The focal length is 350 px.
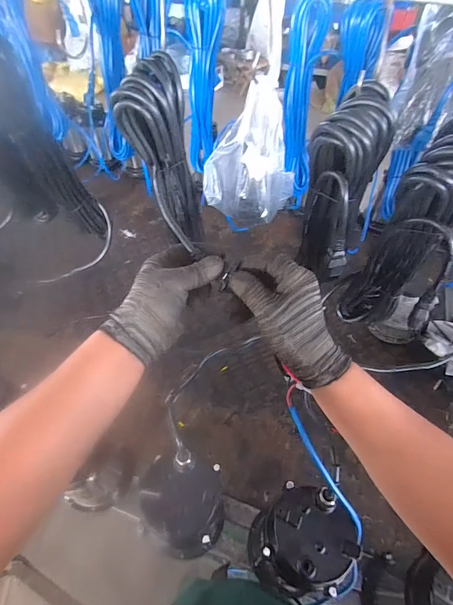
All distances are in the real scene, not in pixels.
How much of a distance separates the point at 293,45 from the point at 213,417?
76.9 centimetres

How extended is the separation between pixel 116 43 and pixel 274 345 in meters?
0.763

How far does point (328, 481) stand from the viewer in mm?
444

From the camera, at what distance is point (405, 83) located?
0.579 metres

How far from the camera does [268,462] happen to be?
760 mm

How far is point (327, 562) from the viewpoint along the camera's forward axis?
0.457 metres

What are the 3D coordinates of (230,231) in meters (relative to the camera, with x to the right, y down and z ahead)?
(0.012, -0.246, 1.196)

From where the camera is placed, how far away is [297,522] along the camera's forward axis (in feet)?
1.528

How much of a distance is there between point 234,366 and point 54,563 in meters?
1.156

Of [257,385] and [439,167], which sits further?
[257,385]

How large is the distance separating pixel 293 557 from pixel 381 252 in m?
0.414

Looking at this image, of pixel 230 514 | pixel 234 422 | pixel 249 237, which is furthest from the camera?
pixel 249 237

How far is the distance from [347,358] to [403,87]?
1.653 feet

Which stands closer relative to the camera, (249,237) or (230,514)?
(230,514)

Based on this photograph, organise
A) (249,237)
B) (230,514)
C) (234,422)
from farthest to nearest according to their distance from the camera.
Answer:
(249,237)
(234,422)
(230,514)

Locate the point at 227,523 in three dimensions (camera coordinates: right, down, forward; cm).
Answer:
(0.1, 43.5, 68.1)

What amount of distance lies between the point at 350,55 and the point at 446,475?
647mm

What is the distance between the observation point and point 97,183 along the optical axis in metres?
1.192

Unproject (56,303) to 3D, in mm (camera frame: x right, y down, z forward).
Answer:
(-535, 4, 1087)

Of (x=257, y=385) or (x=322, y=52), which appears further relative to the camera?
(x=257, y=385)

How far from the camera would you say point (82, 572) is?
134.4 cm

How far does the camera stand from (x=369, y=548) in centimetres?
66.5

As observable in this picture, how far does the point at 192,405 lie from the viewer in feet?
2.746
